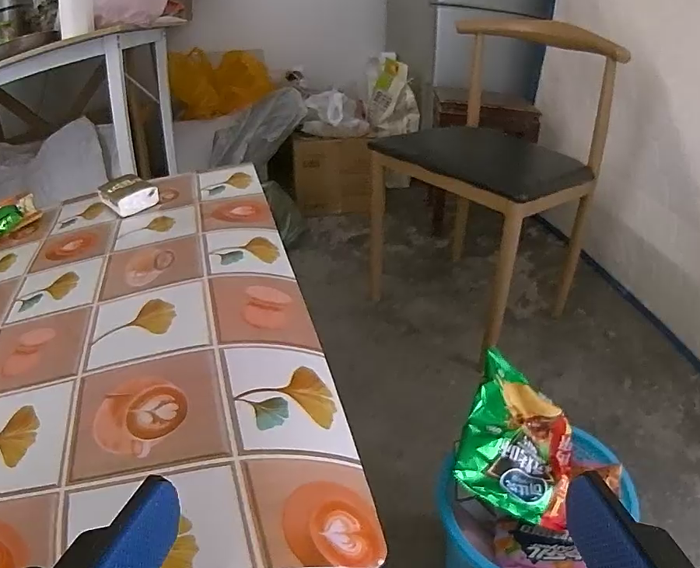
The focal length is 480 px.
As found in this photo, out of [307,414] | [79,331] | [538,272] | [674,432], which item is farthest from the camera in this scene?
[538,272]

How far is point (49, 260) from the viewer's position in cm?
44.8

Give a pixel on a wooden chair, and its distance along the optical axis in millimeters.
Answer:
(486, 173), 848 millimeters

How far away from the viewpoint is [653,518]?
0.645 m

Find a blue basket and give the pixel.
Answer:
[525, 538]

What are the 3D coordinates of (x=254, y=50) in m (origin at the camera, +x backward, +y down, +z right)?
(-2.005, -1.089, -0.439)

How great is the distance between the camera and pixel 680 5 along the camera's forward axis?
88.1cm

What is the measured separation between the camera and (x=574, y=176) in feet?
2.920

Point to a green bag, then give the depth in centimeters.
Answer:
(505,445), 51.5 centimeters

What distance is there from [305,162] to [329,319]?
2.151 feet

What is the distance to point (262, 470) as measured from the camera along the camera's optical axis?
0.743ft

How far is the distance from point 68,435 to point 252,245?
259 mm

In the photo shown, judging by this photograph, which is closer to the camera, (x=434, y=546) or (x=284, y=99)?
(x=434, y=546)

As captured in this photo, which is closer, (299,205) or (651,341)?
(651,341)

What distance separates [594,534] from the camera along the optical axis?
0.085 metres

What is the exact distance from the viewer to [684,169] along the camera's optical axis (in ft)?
3.225

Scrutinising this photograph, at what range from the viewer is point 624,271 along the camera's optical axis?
1.250 metres

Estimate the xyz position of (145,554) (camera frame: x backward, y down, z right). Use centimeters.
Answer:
(-7.9, 5.3, -4.2)

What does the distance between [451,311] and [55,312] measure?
97.4 cm

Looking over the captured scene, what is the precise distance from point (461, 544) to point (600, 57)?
145.4 centimetres

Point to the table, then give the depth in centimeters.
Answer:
(66, 375), 28.5 centimeters
